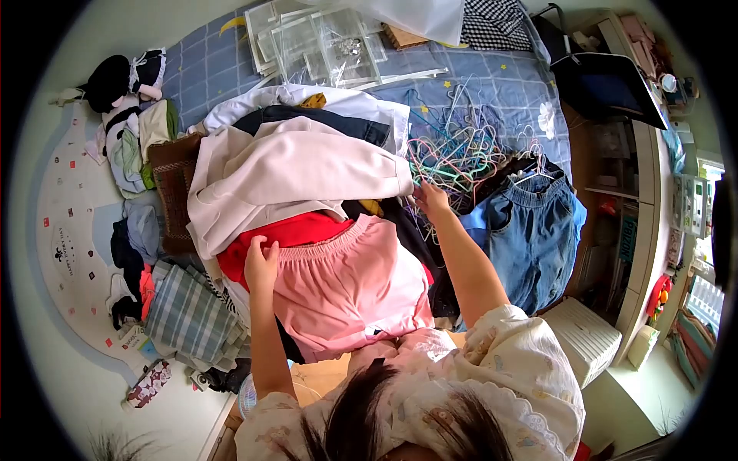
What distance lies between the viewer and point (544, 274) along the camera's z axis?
71.4 centimetres

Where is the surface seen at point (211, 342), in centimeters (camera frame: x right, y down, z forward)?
(-68.3, 47.8, 77.6)

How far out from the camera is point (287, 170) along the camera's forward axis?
19.87 inches

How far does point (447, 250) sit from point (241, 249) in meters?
0.480

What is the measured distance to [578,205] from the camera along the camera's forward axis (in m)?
0.705

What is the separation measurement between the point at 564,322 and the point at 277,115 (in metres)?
2.051

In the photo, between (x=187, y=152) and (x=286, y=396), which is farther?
(x=187, y=152)

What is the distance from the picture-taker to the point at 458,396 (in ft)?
0.554

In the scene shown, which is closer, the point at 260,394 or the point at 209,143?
the point at 260,394

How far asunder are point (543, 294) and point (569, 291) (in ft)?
4.020

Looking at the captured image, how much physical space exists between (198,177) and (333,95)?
0.461 meters

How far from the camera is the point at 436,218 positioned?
1.720 ft

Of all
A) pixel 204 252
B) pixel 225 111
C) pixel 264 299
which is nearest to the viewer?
pixel 264 299

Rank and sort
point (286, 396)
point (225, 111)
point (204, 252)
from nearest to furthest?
point (286, 396), point (204, 252), point (225, 111)

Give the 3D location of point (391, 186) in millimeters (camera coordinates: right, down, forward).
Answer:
(58, -118, 598)

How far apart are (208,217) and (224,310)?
20.05 inches

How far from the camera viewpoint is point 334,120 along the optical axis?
585mm

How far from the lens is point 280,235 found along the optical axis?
51.0 cm

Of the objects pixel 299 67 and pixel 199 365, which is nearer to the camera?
pixel 299 67

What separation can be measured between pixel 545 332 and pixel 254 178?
61.8 centimetres

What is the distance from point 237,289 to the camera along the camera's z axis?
58.4 cm

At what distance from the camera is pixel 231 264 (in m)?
0.544

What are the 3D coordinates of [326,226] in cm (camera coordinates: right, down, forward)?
(-9.4, -1.4, 52.0)
